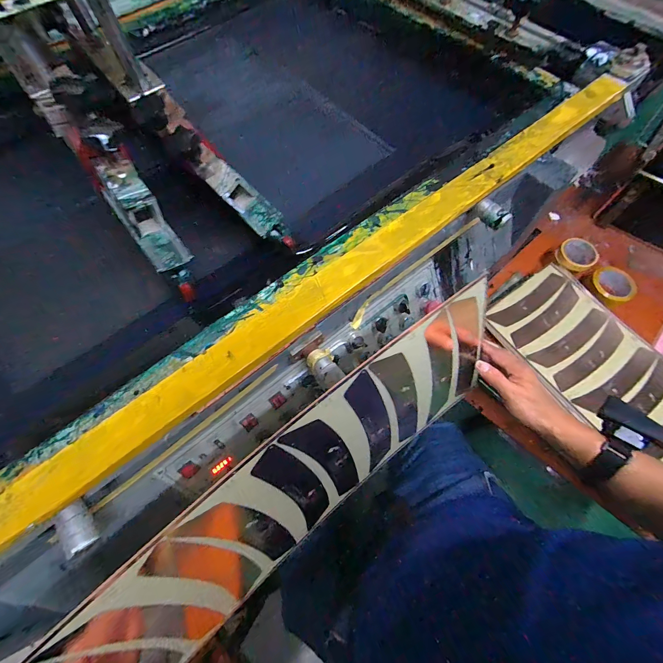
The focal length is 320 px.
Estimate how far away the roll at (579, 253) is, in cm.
84.2
